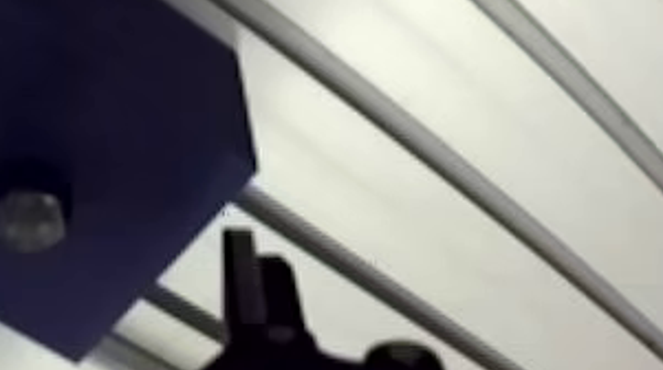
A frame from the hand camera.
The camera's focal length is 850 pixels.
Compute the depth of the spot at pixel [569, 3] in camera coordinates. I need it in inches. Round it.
Its depth is about 10 in.

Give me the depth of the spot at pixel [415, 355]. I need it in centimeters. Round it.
12 cm, roughly.

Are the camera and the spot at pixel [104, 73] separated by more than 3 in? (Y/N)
Y

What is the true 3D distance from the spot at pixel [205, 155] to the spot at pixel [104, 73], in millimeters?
30 mm or so.

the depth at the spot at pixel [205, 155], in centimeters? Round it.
About 19 cm from the camera.

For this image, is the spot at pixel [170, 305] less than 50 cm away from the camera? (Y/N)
Y

